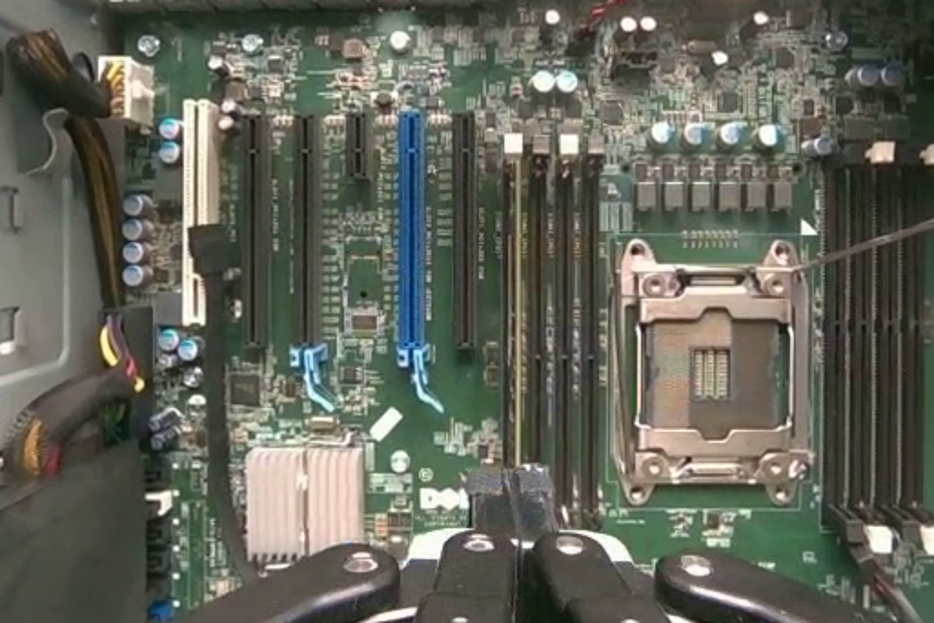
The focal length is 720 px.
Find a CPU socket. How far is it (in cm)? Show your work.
Position in the image: (709, 339)
Edge pixels: (710, 266), (710, 483)
Apparent span = 483 - 266 = 217 px
Physical span ≈ 8.4 cm
Distance = focal length · physical span / apparent span = 720 · 8.4 / 217 = 27.9 cm
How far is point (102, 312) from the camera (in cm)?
26.4
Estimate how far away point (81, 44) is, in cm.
27.0
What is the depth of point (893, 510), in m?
0.274
